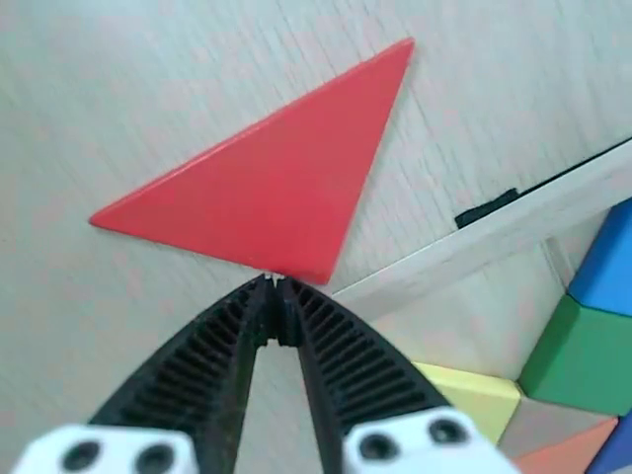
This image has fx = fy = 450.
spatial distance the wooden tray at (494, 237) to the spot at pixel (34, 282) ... 13.9 cm
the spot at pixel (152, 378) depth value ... 8.8 cm
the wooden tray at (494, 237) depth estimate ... 13.2 cm
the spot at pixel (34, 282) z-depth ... 13.8 cm
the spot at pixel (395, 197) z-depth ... 12.9 cm
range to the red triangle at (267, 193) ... 12.8 cm
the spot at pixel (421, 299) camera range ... 13.9 cm
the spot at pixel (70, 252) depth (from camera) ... 13.4 cm
